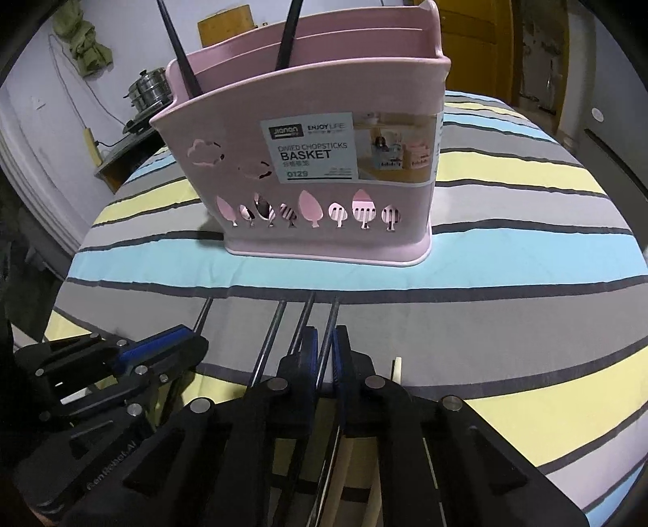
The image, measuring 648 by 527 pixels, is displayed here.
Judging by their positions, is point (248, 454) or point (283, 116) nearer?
point (248, 454)

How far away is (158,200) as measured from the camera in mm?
249

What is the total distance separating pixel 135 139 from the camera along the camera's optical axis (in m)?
0.813

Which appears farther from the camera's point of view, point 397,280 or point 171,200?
point 171,200

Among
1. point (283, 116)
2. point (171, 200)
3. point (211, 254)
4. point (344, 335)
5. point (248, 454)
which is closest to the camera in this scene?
point (248, 454)

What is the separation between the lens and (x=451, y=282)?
0.124m

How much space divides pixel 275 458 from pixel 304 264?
0.110 m

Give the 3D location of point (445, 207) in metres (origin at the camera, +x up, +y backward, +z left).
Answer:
(0.045, -0.156, -0.086)

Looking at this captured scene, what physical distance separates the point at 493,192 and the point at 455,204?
41mm

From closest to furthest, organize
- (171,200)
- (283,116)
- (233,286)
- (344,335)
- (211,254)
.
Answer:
1. (283,116)
2. (344,335)
3. (233,286)
4. (211,254)
5. (171,200)

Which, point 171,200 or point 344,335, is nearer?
point 344,335

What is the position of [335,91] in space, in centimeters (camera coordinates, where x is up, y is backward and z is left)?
(6.3, -7.0, -0.4)

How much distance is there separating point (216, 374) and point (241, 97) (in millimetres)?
136

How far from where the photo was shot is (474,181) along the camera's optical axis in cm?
16.4

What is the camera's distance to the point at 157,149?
1.024m

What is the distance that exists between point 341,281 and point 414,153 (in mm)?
80

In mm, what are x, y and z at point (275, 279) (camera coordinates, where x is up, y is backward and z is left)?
(-4, -150, 28)

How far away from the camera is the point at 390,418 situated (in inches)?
2.44

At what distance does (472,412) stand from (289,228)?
0.127 metres

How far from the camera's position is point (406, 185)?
99 mm

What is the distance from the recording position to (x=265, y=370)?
0.119m

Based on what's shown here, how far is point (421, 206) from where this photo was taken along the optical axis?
0.358ft

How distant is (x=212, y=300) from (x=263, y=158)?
0.096m
